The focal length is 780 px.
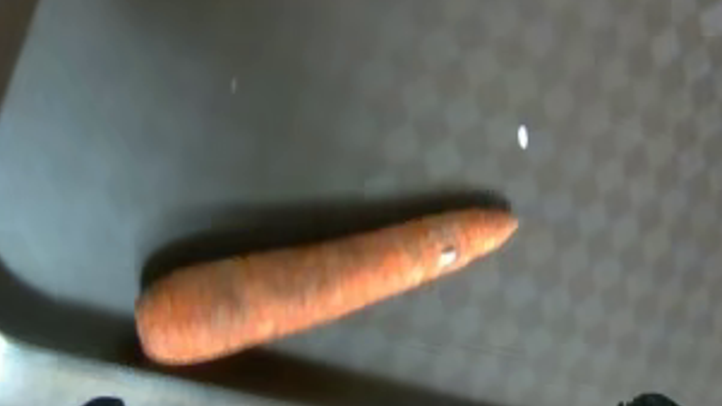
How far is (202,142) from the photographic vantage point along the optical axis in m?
0.242

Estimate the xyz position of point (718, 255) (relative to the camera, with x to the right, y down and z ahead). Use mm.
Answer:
(152, 22, 331)

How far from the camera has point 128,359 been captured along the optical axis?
9.88 inches

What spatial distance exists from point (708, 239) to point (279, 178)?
0.618 feet

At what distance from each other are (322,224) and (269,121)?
0.040 meters

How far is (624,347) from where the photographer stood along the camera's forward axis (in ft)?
1.069

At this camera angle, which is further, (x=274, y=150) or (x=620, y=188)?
(x=620, y=188)

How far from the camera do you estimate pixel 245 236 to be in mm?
255

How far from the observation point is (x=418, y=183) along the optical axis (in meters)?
0.271

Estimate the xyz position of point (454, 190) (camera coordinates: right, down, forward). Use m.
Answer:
(0.033, -0.005, 0.276)

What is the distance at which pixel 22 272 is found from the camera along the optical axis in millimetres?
235

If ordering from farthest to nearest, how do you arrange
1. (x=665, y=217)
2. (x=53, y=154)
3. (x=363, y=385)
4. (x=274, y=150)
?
(x=665, y=217) → (x=363, y=385) → (x=274, y=150) → (x=53, y=154)

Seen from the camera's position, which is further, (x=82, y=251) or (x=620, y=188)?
(x=620, y=188)

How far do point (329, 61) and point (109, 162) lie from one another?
0.075 metres

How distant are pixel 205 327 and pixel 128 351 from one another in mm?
38

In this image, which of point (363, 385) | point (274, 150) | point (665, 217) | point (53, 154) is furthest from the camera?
point (665, 217)

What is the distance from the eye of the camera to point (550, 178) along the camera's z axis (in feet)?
0.950

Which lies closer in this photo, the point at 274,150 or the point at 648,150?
the point at 274,150

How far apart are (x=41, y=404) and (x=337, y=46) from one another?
0.483 ft

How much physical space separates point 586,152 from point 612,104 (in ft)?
0.067

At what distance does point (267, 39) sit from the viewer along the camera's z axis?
240mm

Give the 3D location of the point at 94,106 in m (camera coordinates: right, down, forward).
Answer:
(-0.078, -0.028, 0.228)

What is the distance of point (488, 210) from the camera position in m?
0.276
